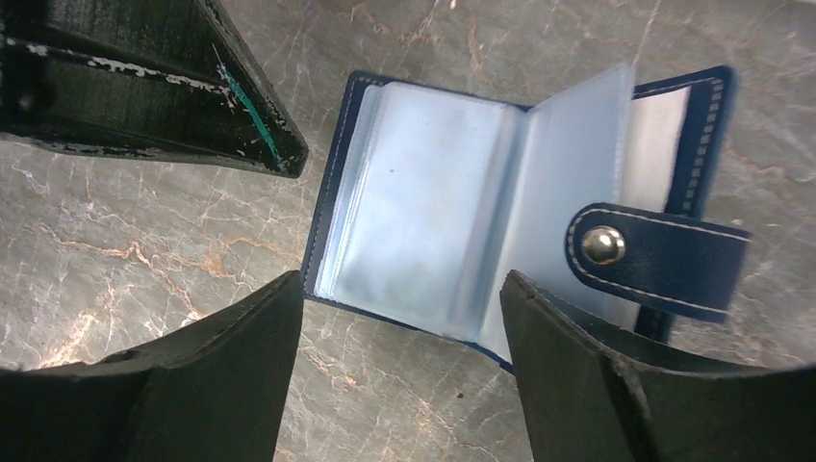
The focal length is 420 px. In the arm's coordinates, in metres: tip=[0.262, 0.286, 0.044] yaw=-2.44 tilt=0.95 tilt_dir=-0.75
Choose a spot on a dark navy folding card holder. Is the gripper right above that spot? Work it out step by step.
Dark navy folding card holder: at (423, 212)
Where the gripper would land: (409, 276)
Gap right in the image ≈ 0.006 m
Gap up in the image ≈ 0.025 m
Image right, in the arm's axes = (cos(yaw), sin(yaw)) = (cos(-2.44), sin(-2.44)) = (-0.764, -0.645)
Image up, in the arm's axes = (-sin(yaw), cos(yaw)) = (0.645, -0.764)
Move = gap right × image right + gap up × image up = 0.006 × (-0.764, -0.645) + 0.025 × (0.645, -0.764) = (0.012, -0.023) m
Target = tip + move = (0.262, 0.286) + (0.012, -0.023) = (0.274, 0.263) m
Length of the move = √(0.012² + (-0.023)²) = 0.026 m
Lined up (within 0.02 m)? 0.026 ≥ 0.02, so no
